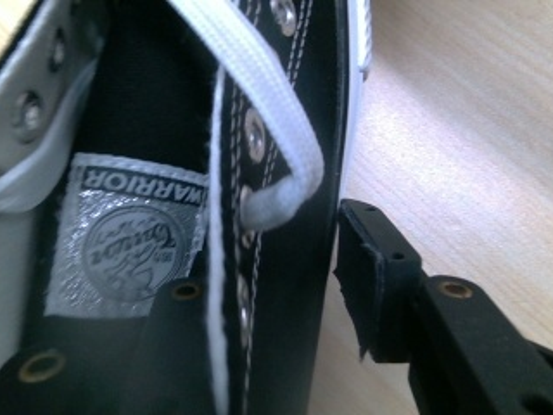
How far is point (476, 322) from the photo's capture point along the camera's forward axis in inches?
2.48

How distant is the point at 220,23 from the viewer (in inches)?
1.88

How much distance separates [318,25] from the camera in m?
0.091

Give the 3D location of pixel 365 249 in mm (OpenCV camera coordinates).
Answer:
(19, 9, 80)

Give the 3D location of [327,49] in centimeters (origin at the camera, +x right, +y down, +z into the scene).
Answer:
(1.3, -4.0, 9.4)

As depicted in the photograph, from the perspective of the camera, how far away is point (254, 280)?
6.3cm

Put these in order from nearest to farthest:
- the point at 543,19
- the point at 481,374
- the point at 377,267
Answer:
the point at 481,374 → the point at 377,267 → the point at 543,19

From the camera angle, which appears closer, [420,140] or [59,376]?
[59,376]

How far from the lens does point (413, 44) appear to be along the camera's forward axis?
128 mm

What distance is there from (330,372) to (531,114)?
4.34 inches

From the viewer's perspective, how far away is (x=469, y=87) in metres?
0.128

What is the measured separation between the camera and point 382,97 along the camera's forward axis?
0.423ft

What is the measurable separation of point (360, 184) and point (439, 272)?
40 mm

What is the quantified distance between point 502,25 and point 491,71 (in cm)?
1.6

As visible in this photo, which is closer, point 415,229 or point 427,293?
point 427,293

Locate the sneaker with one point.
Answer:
(123, 234)

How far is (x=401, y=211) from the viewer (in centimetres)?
13.0

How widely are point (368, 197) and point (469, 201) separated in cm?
3.3
